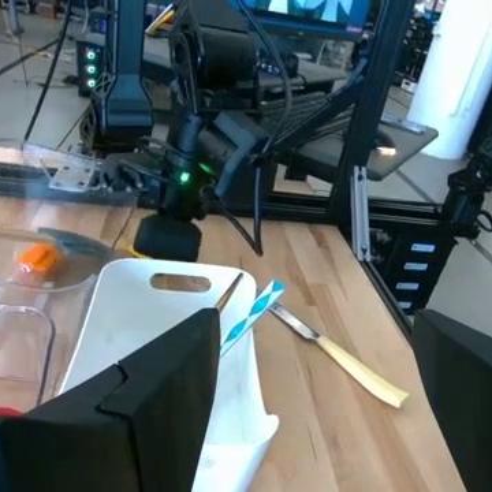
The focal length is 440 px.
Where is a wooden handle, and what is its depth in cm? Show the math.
Pixel: (388, 394)
Edge pixels: (317, 343), (402, 402)
Span in pixels = sqrt((402 - 317)**2 + (402 - 343)**2) = 103 px
Actual span ~ 10.4 cm
Distance = focal length * actual span / span in pixels = 440 * 10.4 / 103 = 44.4 cm
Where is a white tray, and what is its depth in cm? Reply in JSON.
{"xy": [135, 309], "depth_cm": 42.0}
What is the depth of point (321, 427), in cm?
38.6
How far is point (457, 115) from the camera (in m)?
3.67
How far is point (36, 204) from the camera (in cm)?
61.7
